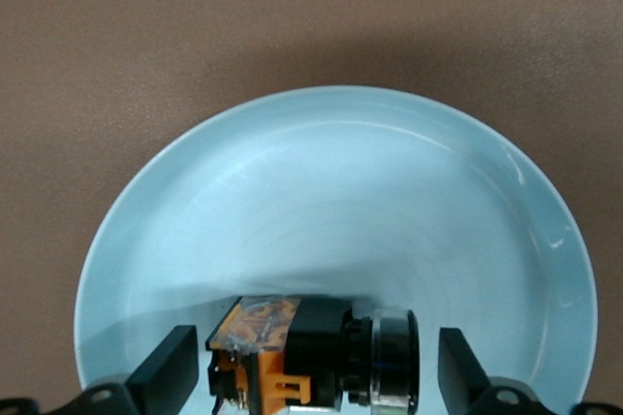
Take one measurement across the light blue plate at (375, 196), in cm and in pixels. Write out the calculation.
True size ~ 17.4 cm
Edges: (84, 266), (590, 266)
Size in pixels = 590 - 84 = 506 px
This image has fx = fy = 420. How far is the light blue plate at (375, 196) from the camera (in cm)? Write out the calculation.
Distance = focal length * true size / size in pixels = 420 * 17.4 / 506 = 14.4 cm
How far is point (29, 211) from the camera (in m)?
0.153
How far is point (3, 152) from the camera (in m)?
0.148
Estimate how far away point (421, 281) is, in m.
0.161
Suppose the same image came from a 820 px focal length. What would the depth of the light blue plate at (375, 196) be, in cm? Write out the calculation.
Distance = focal length * true size / size in pixels = 820 * 17.4 / 506 = 28.2 cm
